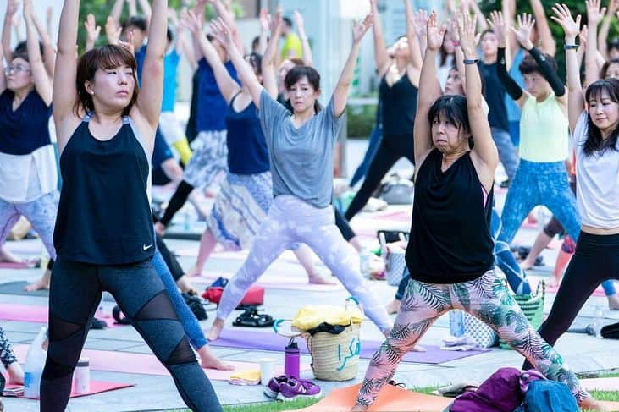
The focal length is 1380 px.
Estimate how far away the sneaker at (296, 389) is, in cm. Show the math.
Edge pixels: (278, 387), (321, 391)
Physical span across the view ≈ 25.3 cm
Span in pixels = √((321 - 278)² + (391 - 387)²) = 43 px
Depth = focal length · physical span / span in pixels = 1380 · 25.3 / 43 = 812.0 cm
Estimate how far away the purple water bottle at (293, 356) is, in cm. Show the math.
Edge pixels: (293, 338), (292, 377)
Physical span across the view ≈ 23.9 cm
Span in pixels = √((293 - 292)² + (377 - 338)²) = 39 px
Depth = focal length · physical span / span in pixels = 1380 · 23.9 / 39 = 845.7 cm
